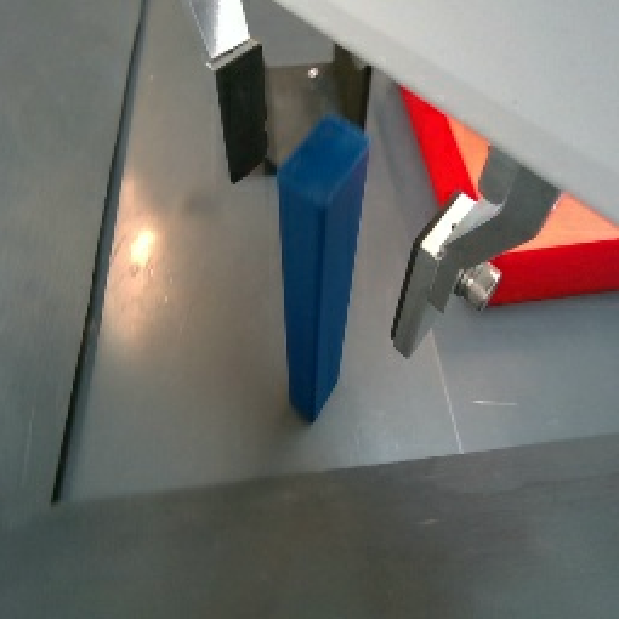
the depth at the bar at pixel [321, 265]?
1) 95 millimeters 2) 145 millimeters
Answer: 2) 145 millimeters
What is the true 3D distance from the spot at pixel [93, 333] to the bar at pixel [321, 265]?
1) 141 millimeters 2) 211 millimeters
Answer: 2) 211 millimeters
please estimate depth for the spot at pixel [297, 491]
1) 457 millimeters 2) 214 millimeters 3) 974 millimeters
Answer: 2) 214 millimeters
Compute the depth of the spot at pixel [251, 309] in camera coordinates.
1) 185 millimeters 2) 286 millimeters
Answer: 2) 286 millimeters
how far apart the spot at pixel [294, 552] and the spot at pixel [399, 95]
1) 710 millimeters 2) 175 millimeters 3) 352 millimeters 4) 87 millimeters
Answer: 3) 352 millimeters
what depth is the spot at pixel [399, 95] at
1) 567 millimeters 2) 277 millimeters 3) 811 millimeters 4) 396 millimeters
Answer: 4) 396 millimeters
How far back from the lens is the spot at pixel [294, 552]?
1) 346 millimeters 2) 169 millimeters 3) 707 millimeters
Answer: 2) 169 millimeters
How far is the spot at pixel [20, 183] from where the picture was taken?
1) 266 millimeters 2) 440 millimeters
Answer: 1) 266 millimeters
